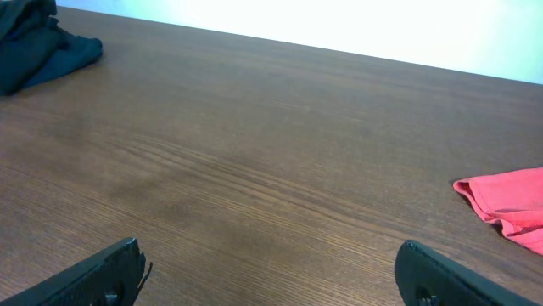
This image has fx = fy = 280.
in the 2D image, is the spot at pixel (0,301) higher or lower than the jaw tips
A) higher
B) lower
B)
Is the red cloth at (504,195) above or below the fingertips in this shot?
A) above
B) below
A)
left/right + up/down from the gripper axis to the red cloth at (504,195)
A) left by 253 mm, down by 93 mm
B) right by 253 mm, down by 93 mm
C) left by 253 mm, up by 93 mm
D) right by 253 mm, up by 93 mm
B)
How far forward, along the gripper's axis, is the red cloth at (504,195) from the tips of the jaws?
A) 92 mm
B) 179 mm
B)
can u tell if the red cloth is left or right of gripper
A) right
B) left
A)
